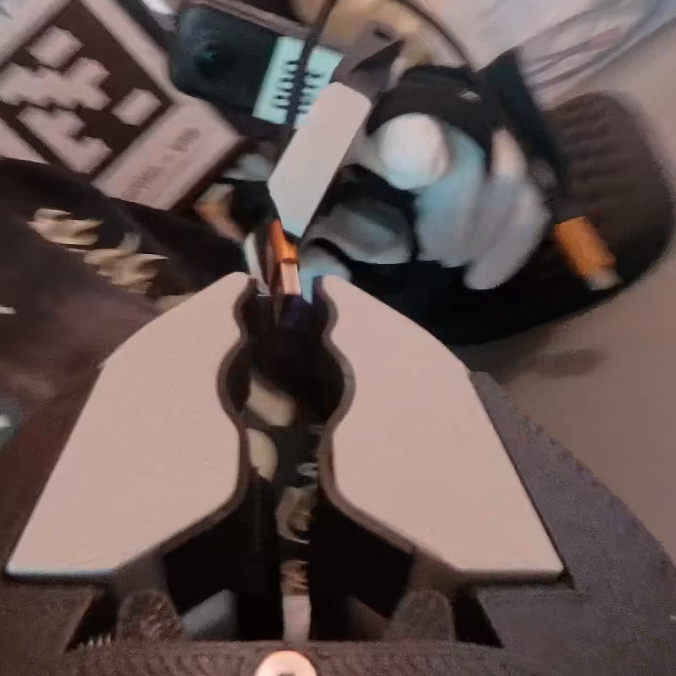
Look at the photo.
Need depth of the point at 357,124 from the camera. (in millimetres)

154

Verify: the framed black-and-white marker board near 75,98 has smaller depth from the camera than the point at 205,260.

no

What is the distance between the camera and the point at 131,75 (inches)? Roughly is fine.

22

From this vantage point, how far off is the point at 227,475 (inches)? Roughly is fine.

3

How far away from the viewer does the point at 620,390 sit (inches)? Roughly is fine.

8

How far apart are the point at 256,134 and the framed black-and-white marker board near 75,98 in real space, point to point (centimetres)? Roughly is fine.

20

